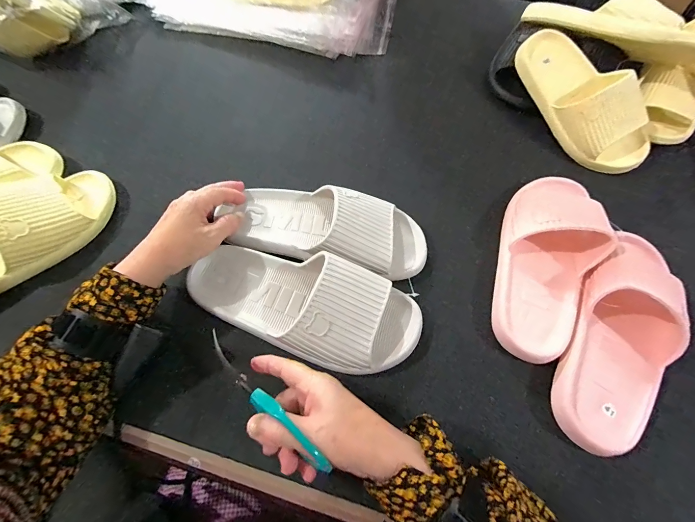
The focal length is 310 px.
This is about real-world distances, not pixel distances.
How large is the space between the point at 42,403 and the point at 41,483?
6.8cm

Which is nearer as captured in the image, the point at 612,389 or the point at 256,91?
the point at 612,389

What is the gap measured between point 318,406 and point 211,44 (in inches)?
24.80

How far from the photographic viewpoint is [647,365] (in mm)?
340

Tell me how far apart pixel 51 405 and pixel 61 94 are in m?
0.472

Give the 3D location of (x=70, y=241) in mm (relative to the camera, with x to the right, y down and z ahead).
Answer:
(-334, -24, 375)

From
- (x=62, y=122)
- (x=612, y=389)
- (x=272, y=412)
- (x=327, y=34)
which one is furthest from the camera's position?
(x=327, y=34)

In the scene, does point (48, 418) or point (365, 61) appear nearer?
point (48, 418)

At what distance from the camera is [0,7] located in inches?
17.30

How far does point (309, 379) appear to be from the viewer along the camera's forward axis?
27.0cm

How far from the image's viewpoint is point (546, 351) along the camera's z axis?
340 mm

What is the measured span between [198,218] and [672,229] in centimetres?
72.0

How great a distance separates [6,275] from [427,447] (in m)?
0.481

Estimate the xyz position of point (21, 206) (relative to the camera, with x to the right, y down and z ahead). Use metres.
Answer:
(-0.371, -0.062, 0.354)

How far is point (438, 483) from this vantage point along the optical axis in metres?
0.236

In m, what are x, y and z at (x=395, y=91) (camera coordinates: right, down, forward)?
(0.083, -0.292, 0.537)

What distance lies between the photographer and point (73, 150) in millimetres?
447

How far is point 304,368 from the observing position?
281mm

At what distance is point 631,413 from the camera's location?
0.315 meters

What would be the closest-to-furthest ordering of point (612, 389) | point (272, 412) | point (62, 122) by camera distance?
point (272, 412), point (612, 389), point (62, 122)

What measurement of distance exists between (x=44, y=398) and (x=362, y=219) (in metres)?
0.334

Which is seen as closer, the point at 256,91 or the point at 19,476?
the point at 19,476

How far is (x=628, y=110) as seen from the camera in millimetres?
446
